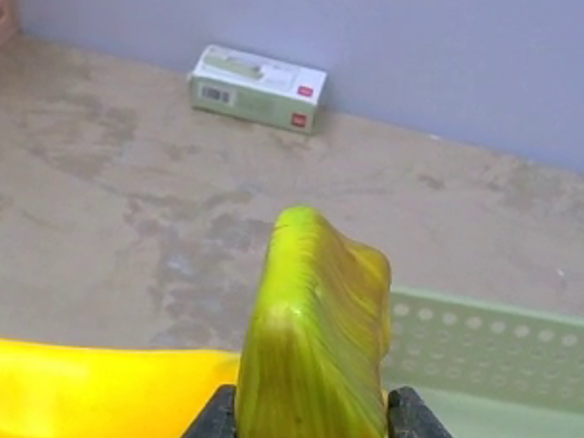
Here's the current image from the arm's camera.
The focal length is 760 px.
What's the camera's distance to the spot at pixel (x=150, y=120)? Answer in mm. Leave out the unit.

679

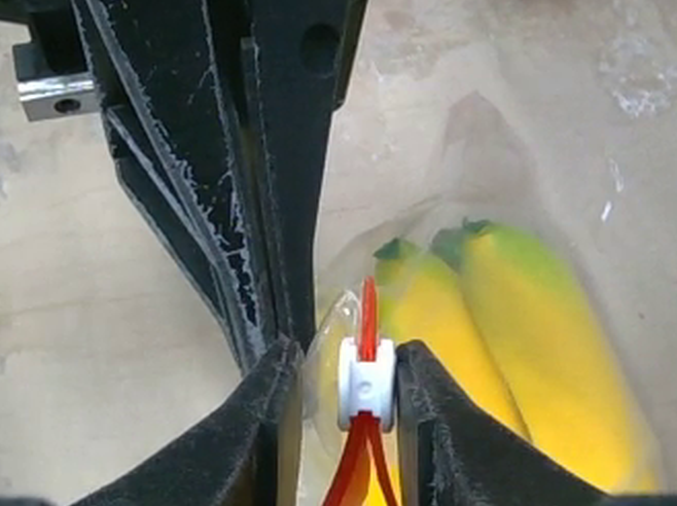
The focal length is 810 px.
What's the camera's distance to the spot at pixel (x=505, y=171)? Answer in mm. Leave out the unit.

412

